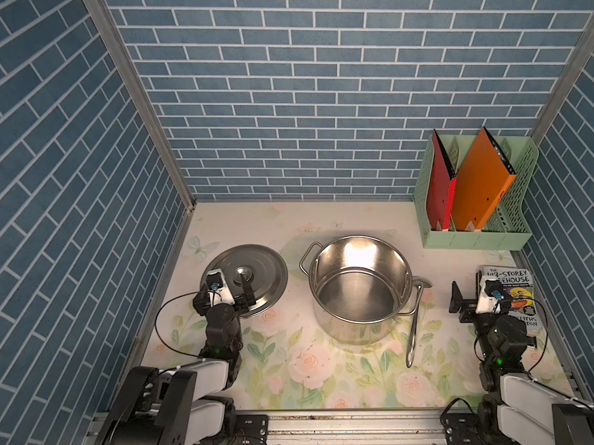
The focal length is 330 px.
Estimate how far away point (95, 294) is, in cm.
77.0
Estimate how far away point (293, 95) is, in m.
0.948
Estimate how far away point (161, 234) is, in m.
1.078
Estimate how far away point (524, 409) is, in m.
0.575
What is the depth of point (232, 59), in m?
0.869
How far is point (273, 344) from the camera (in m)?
0.887
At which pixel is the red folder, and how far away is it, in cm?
(440, 216), 102.8 cm
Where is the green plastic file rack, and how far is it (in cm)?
(507, 227), 115.2 cm
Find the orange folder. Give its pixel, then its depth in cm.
(482, 180), 101.0 cm
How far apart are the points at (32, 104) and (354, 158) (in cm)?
81.3
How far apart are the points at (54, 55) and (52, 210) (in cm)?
31.5
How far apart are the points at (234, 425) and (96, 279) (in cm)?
46.9
